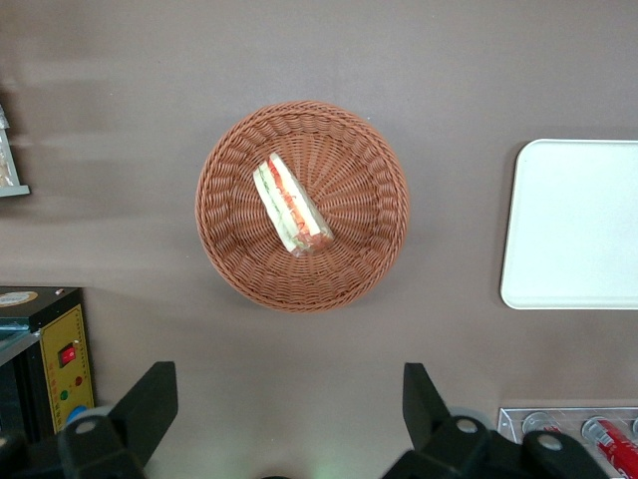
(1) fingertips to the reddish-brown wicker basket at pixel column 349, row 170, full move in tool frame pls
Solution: 5.5 cm right / 9.2 cm up / 41.9 cm forward
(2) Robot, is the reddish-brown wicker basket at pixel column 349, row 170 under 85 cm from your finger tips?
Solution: yes
